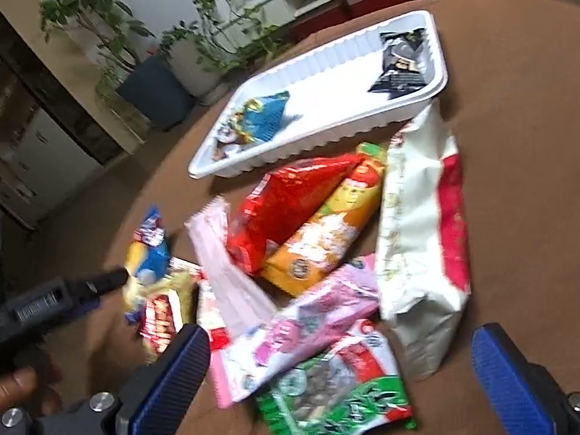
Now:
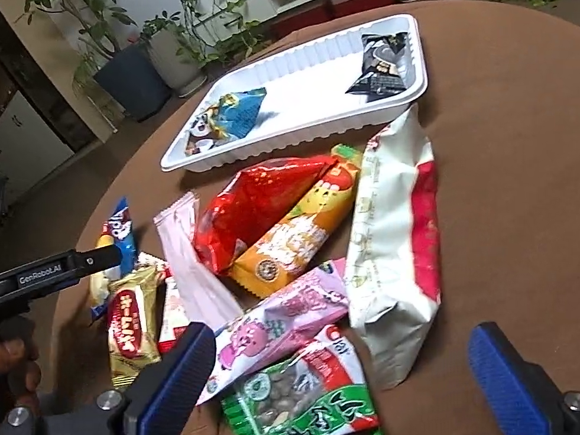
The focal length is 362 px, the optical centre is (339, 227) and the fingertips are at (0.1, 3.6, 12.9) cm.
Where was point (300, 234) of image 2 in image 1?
[331, 232]
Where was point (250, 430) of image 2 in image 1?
[286, 425]
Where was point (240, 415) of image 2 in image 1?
[276, 411]
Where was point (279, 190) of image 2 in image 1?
[307, 190]
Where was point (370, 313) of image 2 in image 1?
[400, 304]
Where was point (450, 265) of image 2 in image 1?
[477, 255]
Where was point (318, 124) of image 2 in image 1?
[343, 124]
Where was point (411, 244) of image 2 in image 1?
[439, 237]
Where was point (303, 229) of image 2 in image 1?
[333, 226]
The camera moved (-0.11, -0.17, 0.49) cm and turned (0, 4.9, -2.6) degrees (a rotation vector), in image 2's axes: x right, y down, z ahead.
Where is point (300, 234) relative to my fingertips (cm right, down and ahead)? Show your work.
In image 1: (331, 232)
Lens distortion: small
With the camera's turn undone = (331, 232) rotated by (0, -4.9, 2.6) degrees = (300, 231)
Disparity in y = 231 - 234 = -3 px, too small to triangulate
Estimated depth ≈ 22.7 cm
Right of the camera = (x - centre x) × depth / focal length = (300 - 339) × 22.7 / 362 = -2.4 cm
Down from the camera = (y - centre y) × depth / focal length = (234 - 227) × 22.7 / 362 = 0.4 cm
Offset = (right, down, depth) - fingertips = (-2.4, 0.4, 22.7) - (0.1, 3.6, 12.9) = (-2.5, -3.2, 9.8) cm
Between the fingers? no
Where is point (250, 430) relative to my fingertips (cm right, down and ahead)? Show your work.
In image 1: (286, 425)
Lens distortion: too large to triangulate
Estimated depth ≈ 16.8 cm
Right of the camera ≈ -4.8 cm
Down from the camera ≈ 10.9 cm
Offset = (right, down, depth) - fingertips = (-4.8, 10.9, 16.8) - (0.1, 3.6, 12.9) = (-4.9, 7.3, 3.9) cm
Between the fingers? no
